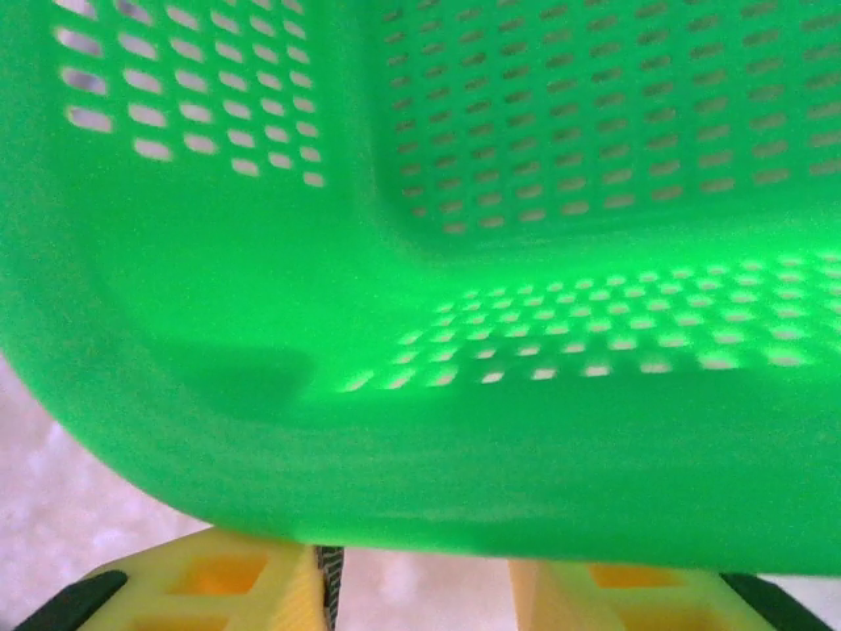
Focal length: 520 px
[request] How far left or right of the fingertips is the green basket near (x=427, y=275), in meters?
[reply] 0.002 m to the right, more or less.
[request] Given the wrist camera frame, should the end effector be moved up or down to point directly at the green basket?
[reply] Up, in the image.
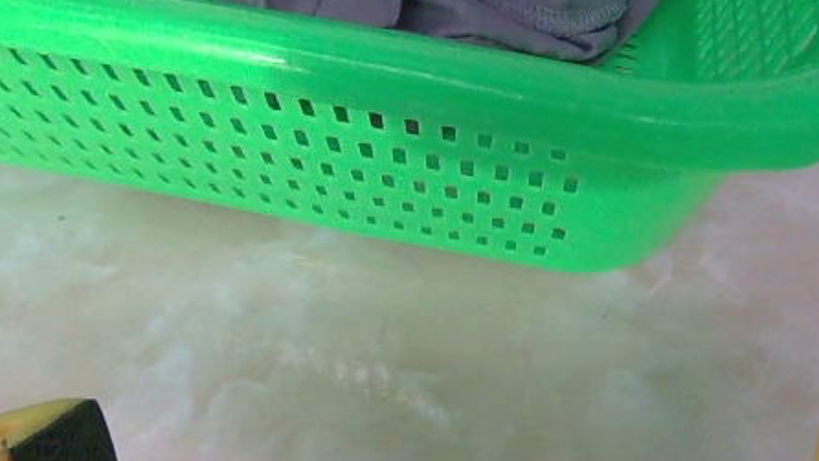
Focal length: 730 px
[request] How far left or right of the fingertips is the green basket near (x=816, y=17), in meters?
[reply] 0.081 m to the right, more or less.
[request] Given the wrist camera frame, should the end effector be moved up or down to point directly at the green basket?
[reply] Up, in the image.
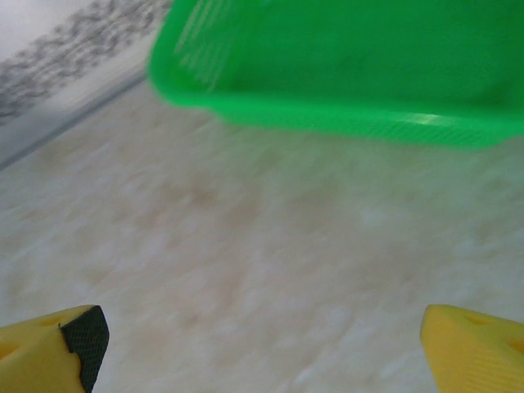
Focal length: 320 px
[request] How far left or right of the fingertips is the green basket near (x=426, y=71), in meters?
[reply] 0.169 m to the right, more or less.
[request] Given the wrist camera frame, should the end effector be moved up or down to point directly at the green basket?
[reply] Up, in the image.
